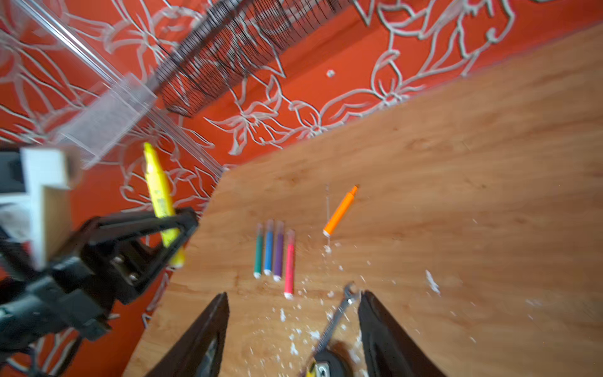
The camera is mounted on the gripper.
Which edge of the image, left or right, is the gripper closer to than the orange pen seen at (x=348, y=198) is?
left
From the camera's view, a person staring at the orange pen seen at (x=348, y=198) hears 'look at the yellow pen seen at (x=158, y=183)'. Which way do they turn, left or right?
left
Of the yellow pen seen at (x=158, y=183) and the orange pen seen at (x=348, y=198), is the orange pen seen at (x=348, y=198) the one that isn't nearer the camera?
yes
